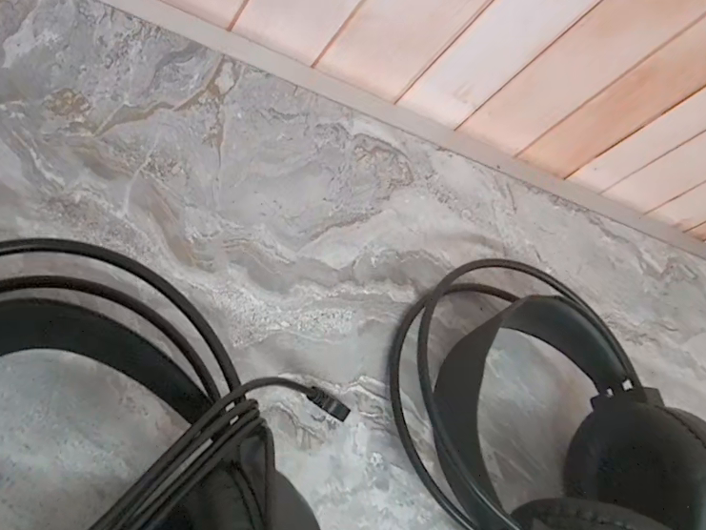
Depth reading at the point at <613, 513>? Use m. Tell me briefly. 0.36 metres from the camera.
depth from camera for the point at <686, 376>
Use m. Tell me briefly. Close to 0.62 metres.
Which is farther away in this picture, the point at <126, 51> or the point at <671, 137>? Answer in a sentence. It's the point at <671, 137>.
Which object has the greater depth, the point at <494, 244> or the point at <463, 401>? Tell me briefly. the point at <494, 244>
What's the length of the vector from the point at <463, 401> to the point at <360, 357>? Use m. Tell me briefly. Close to 0.06 metres.
